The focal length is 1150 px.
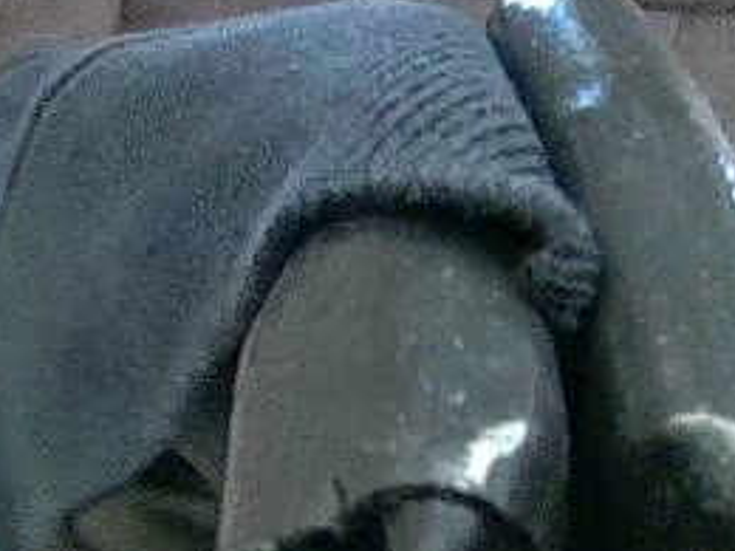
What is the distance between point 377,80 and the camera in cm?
7.3

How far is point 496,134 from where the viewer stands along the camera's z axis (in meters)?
0.067

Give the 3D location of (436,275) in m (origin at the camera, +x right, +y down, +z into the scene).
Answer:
(0.004, 0.000, 0.061)

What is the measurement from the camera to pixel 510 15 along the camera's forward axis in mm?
93

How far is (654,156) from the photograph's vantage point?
0.227 ft

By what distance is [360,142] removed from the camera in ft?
0.221

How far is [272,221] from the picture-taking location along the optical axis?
0.217 feet

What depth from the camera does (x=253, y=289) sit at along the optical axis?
6.8cm

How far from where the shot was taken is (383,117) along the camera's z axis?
0.069 meters

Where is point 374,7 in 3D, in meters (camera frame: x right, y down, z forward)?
(0.001, -0.021, 0.087)

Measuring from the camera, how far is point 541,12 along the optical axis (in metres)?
0.090
